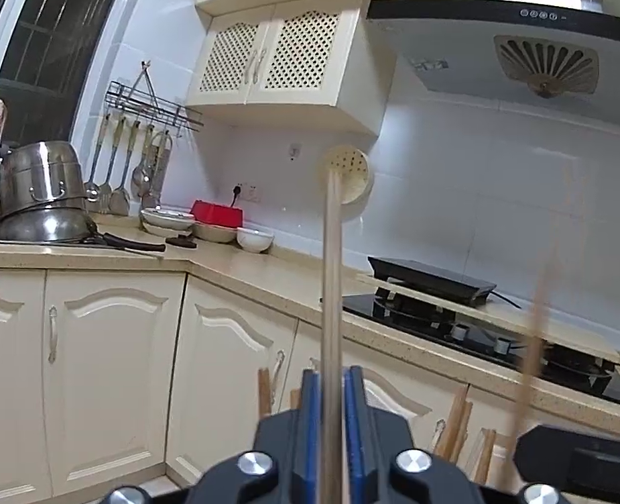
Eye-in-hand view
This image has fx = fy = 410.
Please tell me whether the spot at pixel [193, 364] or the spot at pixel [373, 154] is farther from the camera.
The spot at pixel [373, 154].
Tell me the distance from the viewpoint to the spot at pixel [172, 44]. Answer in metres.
Roughly 1.5 metres.
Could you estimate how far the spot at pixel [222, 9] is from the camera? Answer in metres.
Roughly 1.5 metres.
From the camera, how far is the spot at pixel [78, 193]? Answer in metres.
Roughly 1.1 metres.
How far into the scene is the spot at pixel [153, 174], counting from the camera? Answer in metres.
Roughly 1.6 metres.
